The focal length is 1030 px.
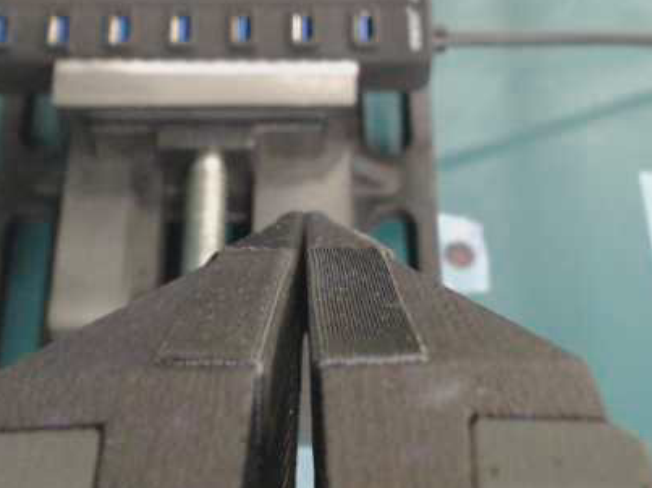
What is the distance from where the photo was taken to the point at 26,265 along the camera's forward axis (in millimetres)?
370

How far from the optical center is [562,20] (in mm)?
422

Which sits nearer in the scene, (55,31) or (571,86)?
(55,31)

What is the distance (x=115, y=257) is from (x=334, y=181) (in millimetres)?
79

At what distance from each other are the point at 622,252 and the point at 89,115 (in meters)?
0.20

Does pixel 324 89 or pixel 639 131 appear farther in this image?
pixel 639 131

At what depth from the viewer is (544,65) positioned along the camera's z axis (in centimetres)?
41.2

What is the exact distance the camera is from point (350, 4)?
354mm

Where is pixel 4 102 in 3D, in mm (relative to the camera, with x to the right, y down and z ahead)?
(-122, -54, 390)

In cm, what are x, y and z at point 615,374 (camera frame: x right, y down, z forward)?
(10.0, 4.5, 35.6)

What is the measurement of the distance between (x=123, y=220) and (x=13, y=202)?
0.05m

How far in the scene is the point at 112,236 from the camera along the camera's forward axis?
1.139ft

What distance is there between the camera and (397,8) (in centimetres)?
35.2

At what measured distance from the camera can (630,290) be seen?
1.212ft

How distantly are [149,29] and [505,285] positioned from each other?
0.15 m

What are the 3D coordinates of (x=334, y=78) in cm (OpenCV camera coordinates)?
(0.3, -5.5, 34.0)

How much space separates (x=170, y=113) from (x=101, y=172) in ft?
0.12

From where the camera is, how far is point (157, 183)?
0.36m

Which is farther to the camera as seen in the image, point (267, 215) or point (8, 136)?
point (8, 136)

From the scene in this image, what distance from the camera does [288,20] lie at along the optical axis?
0.35 meters

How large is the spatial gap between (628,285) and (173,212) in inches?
6.47
